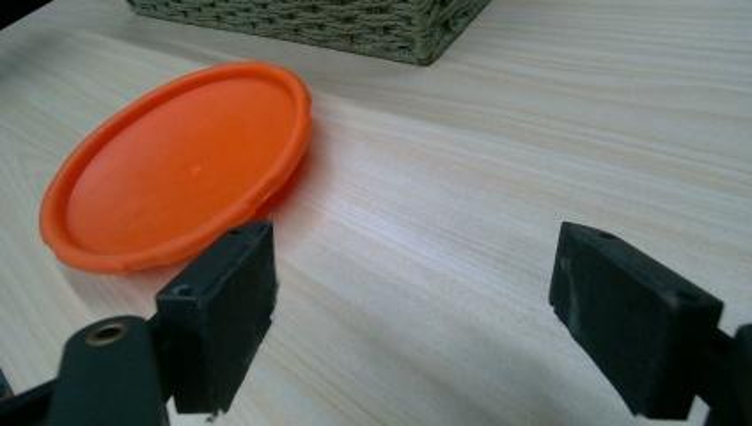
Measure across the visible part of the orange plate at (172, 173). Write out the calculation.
True size ≈ 14.3 cm
Edge pixels: (53, 251), (304, 86)
Size in the image = √((304 − 53)² + (251 − 86)²) = 300 px
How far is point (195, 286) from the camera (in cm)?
6.5
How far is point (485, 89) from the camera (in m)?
0.205
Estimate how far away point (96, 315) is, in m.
0.177
